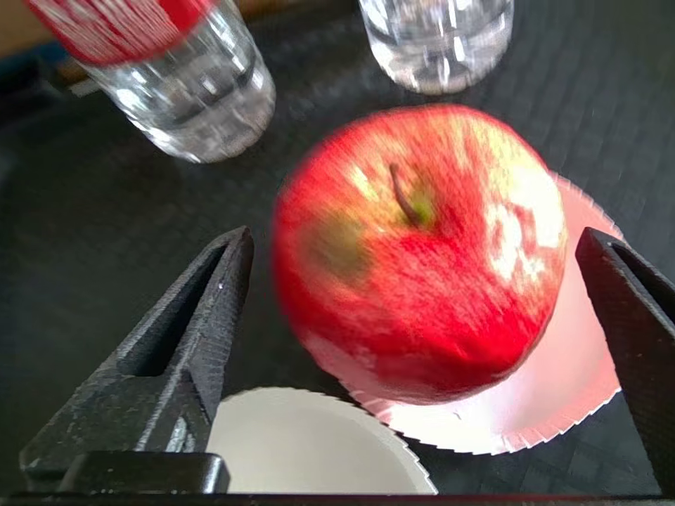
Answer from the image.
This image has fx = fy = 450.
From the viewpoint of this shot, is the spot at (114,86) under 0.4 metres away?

Yes

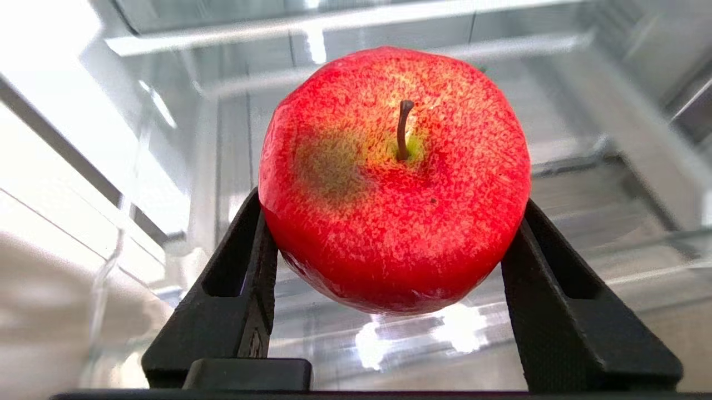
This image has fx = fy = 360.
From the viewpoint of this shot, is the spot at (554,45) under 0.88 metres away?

Yes

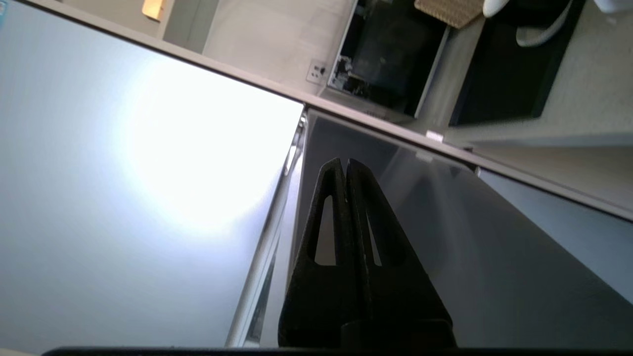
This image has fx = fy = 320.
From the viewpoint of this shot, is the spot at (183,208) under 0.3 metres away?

No

